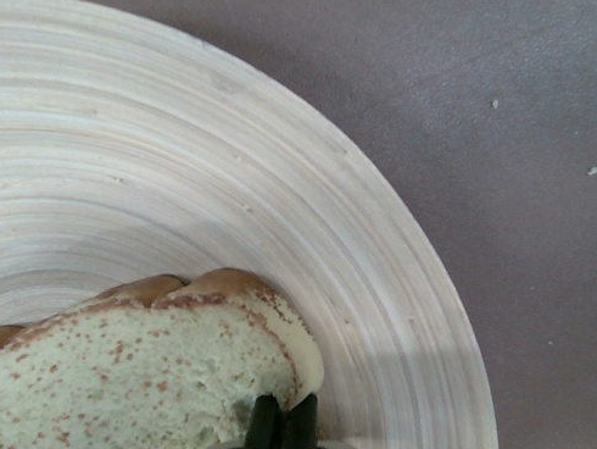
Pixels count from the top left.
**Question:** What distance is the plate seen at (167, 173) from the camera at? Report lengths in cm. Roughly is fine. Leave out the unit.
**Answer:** 16

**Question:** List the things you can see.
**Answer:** Bread, a round plate, dark gripper tips, crumbs, a greyish surface

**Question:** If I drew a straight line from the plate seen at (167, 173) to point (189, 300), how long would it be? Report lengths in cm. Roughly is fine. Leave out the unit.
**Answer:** 4

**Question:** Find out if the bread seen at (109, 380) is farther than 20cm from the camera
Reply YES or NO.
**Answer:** NO

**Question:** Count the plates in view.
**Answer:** There is one plate.

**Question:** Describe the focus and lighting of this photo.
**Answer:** Slightly soft focus, dim lighting

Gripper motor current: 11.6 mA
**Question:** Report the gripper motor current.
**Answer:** The gripper motor current is 11.6 mA.

